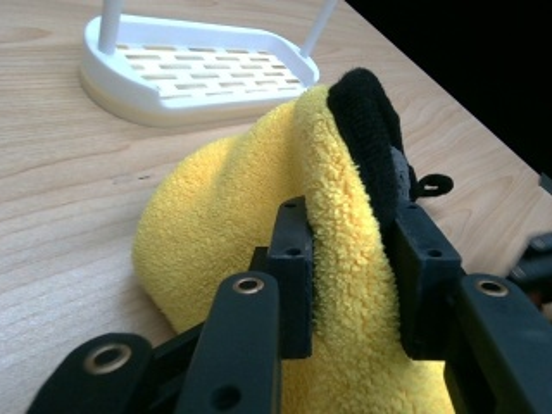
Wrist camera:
I'm trying to figure out if the yellow cloth at x=221, y=225 or the surface at x=213, y=42 is closer to the camera. Which? yellow cloth at x=221, y=225
hey which is further back, the surface at x=306, y=378 or the white rack at x=195, y=73 white rack at x=195, y=73
So how far away from us is the surface at x=385, y=237 in this picture, in m? 0.088
Tell me: the surface at x=47, y=354 or the surface at x=164, y=161, which is nearer the camera? surface at x=47, y=354
How far is the surface at x=176, y=33 from where the picture was taken, in m? 0.243
what depth is the surface at x=100, y=211 at
(in m) 0.164
